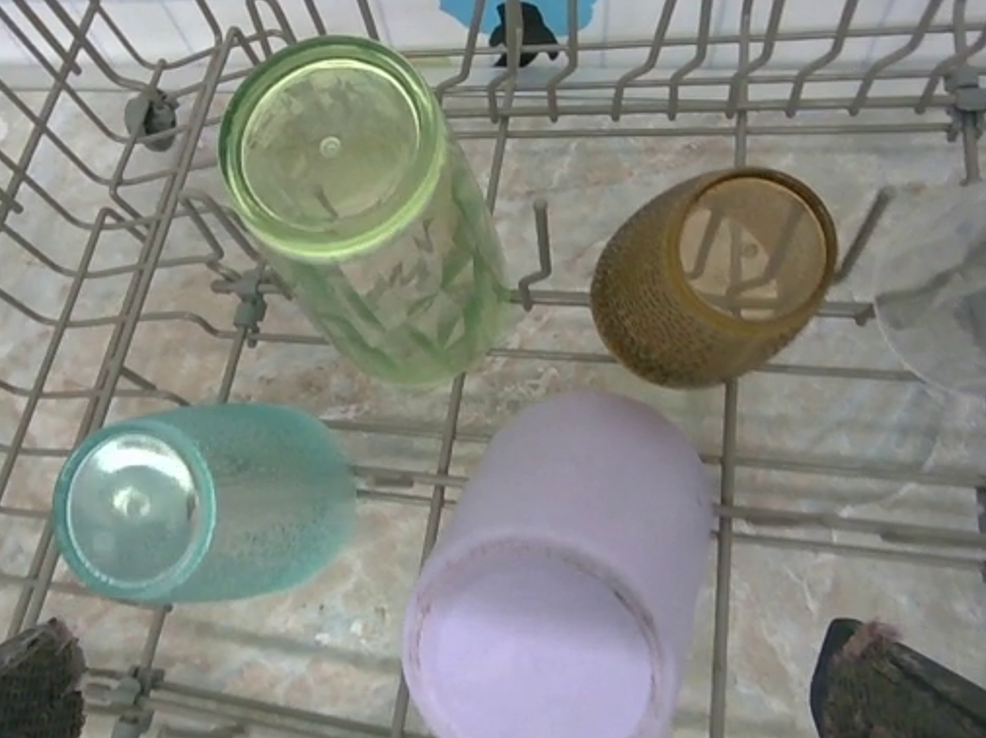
[request] If a person looks straight into the lens, is the teal cup at (197, 501) on their left side relative to the amber cup at (714, 271)?
[reply] no
[request] Would a coin placed midway between the teal cup at (197, 501) and the amber cup at (714, 271) be on the right of the amber cup at (714, 271) in the photo?
[reply] no
[request] If a spotlight sweeping sideways lit the lilac cup at (558, 592) first and then the pale green cup at (363, 193), which way was it moving, right or left?
[reply] left
[request] Scanning the photo from top to bottom, which of the lilac cup at (558, 592) or the pale green cup at (363, 193) would you reach first?
[reply] the pale green cup
[request] Rotating the picture 90 degrees counterclockwise, which would sit farther left, the lilac cup at (558, 592) or the amber cup at (714, 271)?
[reply] the amber cup
